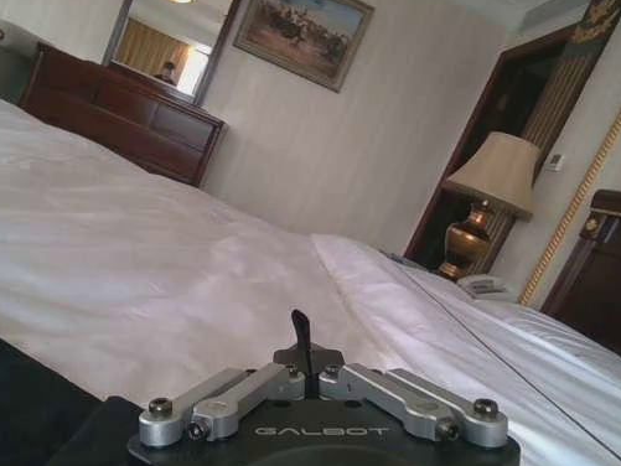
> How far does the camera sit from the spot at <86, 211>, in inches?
around 27.9 inches
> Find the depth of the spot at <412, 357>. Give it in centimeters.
around 66.2 centimeters
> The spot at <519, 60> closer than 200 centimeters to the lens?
no
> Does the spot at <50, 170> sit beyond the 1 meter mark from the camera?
no
